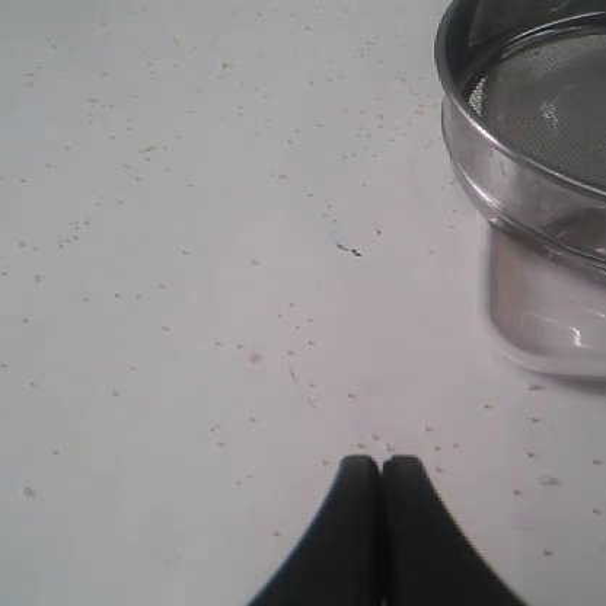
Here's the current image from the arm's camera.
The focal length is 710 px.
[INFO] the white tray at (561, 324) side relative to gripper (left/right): right
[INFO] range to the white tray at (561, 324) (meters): 0.282
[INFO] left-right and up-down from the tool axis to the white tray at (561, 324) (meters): right 0.074; down 0.030
